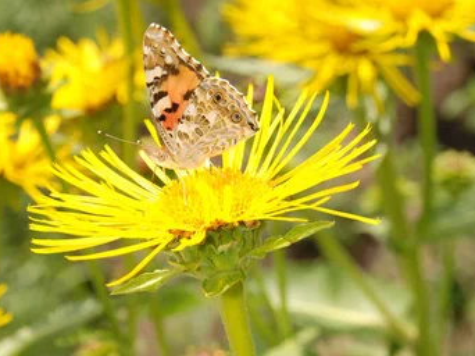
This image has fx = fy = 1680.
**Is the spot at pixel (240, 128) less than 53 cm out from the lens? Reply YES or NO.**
YES

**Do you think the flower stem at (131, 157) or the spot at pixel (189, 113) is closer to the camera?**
spot at pixel (189, 113)

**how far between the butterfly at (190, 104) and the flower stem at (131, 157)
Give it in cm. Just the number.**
8

